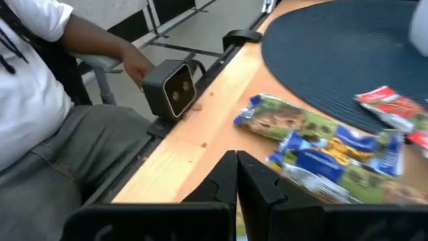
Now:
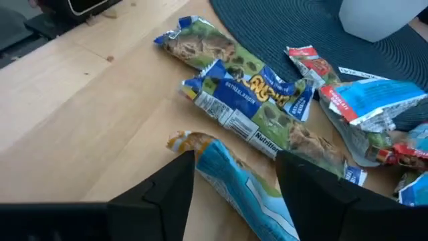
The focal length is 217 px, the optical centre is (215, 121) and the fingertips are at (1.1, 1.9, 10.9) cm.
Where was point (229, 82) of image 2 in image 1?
[307, 151]
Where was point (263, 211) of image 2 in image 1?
out of view
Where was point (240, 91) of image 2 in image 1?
[320, 159]
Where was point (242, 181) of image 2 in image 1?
out of view
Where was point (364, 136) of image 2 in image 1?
out of view
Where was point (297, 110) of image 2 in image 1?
[388, 163]
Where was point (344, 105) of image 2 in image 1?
out of view
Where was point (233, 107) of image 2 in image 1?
[317, 173]
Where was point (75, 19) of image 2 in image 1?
[176, 119]
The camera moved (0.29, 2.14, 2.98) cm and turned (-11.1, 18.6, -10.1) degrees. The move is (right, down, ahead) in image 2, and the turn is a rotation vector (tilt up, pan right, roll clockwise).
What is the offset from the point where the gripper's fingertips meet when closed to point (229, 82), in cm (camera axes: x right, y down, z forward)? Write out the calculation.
Same point in image 1: (307, 151)
Lens distortion: small
With the camera's turn undone = (307, 151) rotated by (11.1, -18.6, 10.1) degrees = (229, 116)
Disparity in y = 116 − 82 = 34 px
Pixels from centre = 116 − 121 = -5 px
Depth = (focal length × move down − pixels from centre × move ahead) ÷ disparity = (217 × 2.14 − (-5) × 2.98) ÷ 34 = (464.38 − (-14.9)) ÷ 34 = 479.28 ÷ 34 = 14.1 cm
Right of the camera = (x − centre x) × depth ÷ focal length = (229 − 215) × 14.1 ÷ 217 = 0.9 cm
Down from the camera = (y − centre y) × depth ÷ focal length = (82 − 121) × 14.1 ÷ 217 = -2.5 cm
From the fingertips = (right, down, depth) − fingertips = (0.9, -2.5, 14.1) − (1.1, 1.9, 10.9) = (-0.2, -4.4, 3.2) cm
Is that point where the fingertips would close? no
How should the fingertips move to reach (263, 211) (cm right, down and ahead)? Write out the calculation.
Same point in image 1: out of view, so can't triangulate
Estimated depth ≈ 10.2 cm
Right of the camera = (x − centre x) × depth ÷ focal length = (263 − 215) × 10.2 ÷ 217 = 2.3 cm
Down from the camera = (y − centre y) × depth ÷ focal length = (211 − 121) × 10.2 ÷ 217 = 4.2 cm
From the fingertips = (right, down, depth) − fingertips = (2.3, 4.2, 10.2) − (1.1, 1.9, 10.9) = (1.2, 2.3, -0.7) cm
Is that point where the fingertips would close? no
